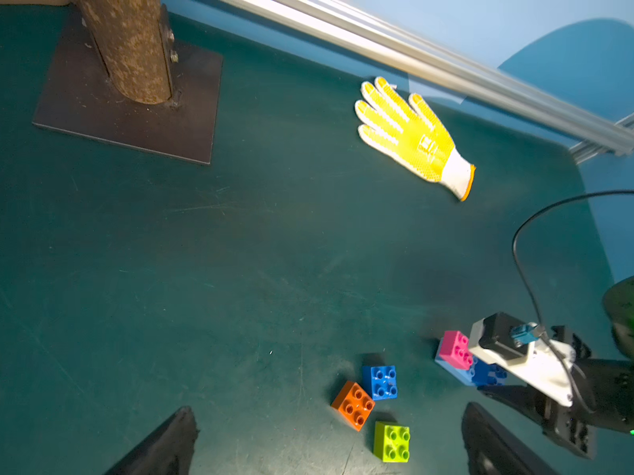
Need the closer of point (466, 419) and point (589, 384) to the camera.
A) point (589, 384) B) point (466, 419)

B

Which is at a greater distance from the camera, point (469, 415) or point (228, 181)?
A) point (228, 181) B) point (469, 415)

A

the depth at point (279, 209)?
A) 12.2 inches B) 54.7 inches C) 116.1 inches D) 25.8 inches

A

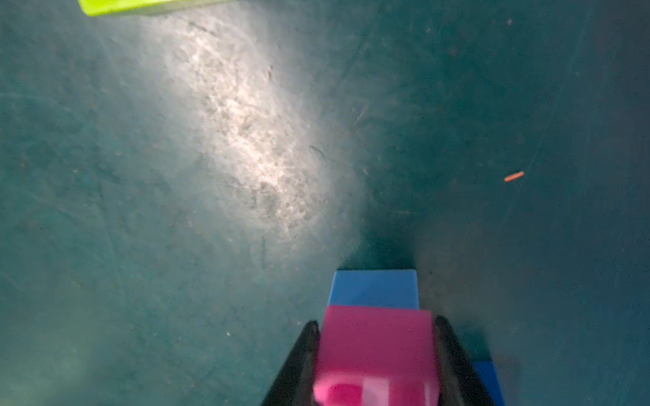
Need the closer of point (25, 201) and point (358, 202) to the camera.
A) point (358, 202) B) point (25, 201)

A

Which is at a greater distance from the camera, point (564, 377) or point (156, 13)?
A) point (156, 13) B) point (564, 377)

B

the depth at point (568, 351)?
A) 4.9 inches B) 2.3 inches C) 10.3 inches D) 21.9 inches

A

